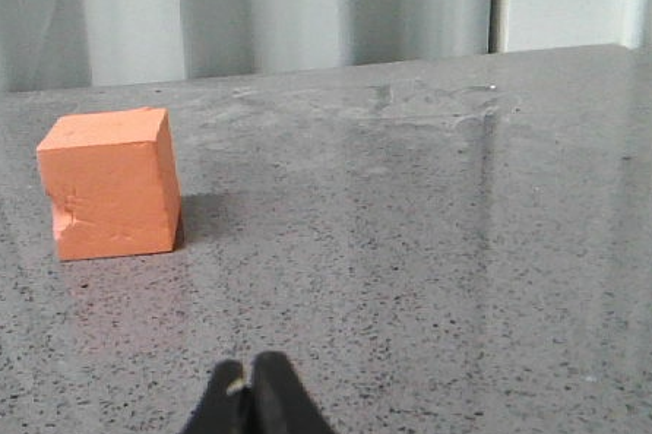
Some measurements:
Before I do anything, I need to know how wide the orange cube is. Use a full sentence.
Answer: The real width of the orange cube is roughly 6.7 cm.
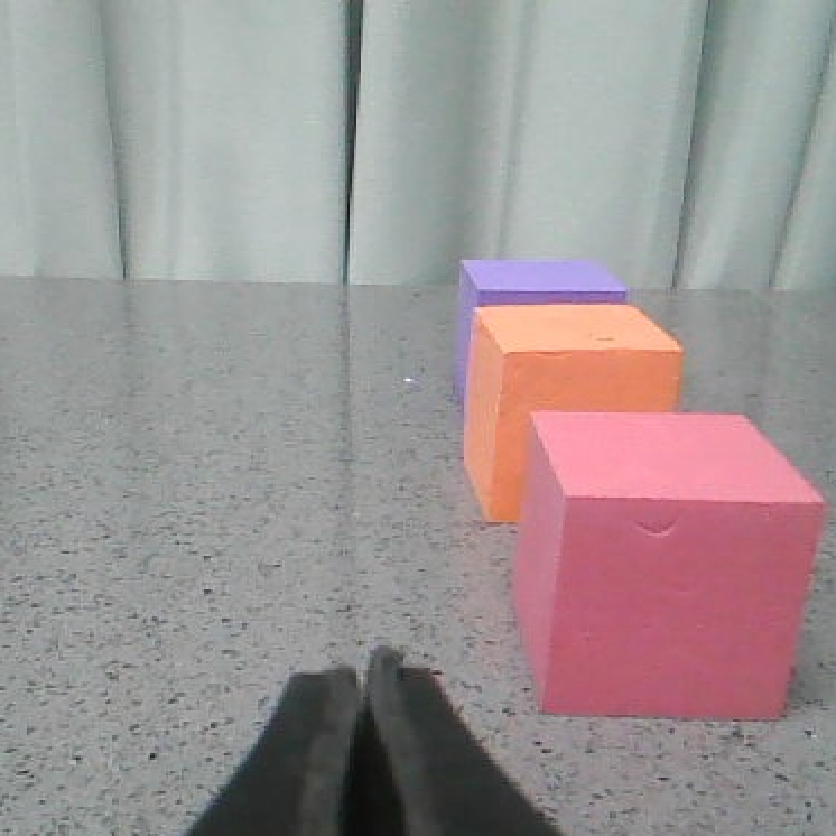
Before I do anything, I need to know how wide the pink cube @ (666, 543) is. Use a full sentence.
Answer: The real width of the pink cube @ (666, 543) is roughly 7.6 cm.
